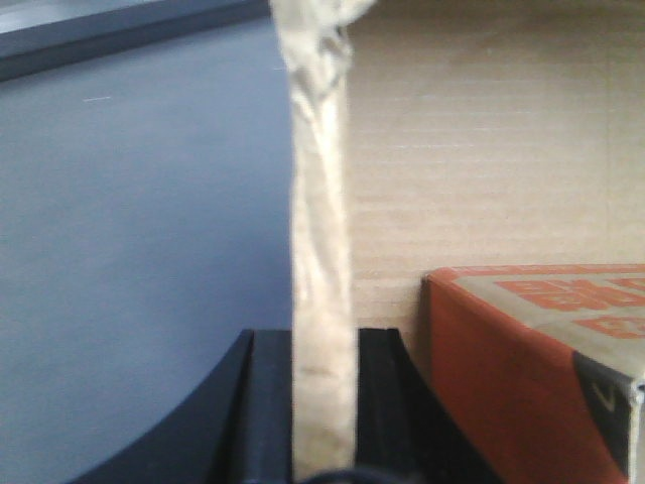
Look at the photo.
distance camera pixel 602,193
[mm]
262 mm
distance camera the smaller orange-printed carton at 504,384
[mm]
144 mm
distance camera pixel 327,303
[mm]
78 mm
distance camera pixel 300,180
[mm]
78 mm
distance camera pixel 500,195
[mm]
255 mm
distance camera pixel 615,227
[mm]
263 mm
Give me the range from the camera to pixel 517,433. [mm]
149 mm
Distance of pixel 476,295 from the lens, in mm?
152 mm
